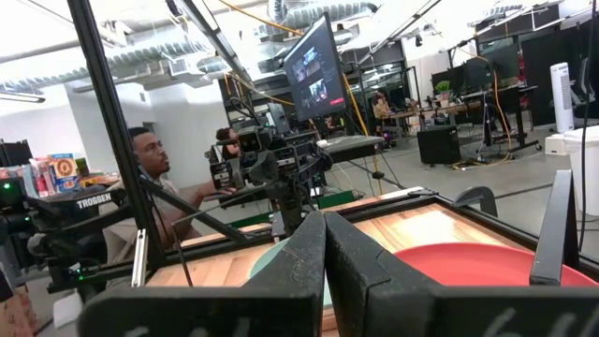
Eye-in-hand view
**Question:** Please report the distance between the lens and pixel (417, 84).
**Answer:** Around 16.4 ft.

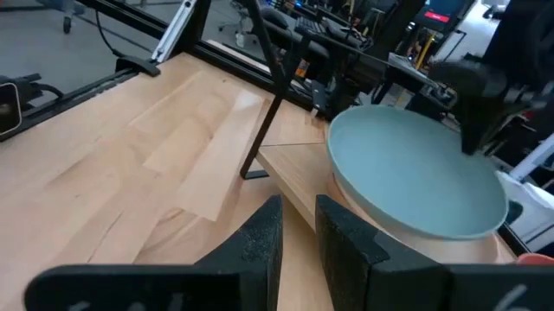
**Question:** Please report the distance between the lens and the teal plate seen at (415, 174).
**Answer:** Around 1.0 ft.

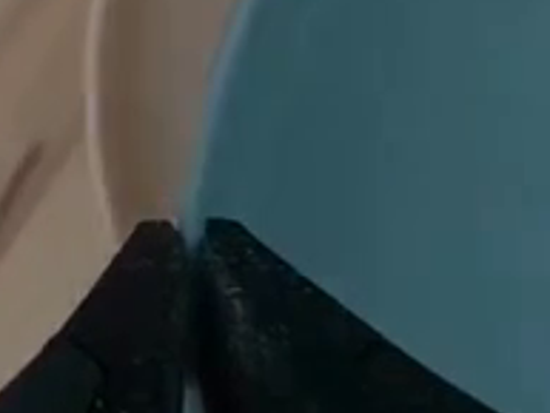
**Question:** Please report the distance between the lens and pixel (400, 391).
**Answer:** Around 0.2 ft.

